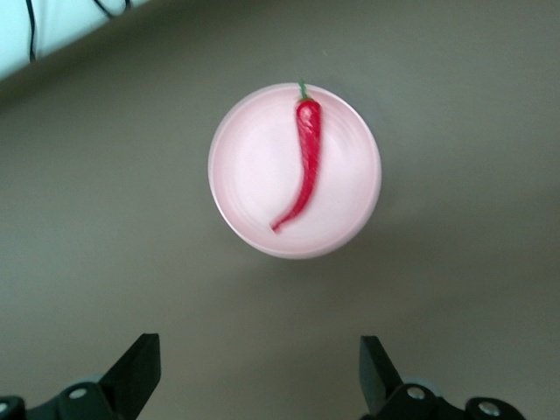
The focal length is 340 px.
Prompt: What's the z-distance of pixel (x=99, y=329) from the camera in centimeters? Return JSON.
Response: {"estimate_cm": 48.1}

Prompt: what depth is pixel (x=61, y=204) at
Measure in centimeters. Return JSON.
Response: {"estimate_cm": 46.0}

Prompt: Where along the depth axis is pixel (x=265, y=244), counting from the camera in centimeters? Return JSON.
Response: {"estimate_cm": 41.1}

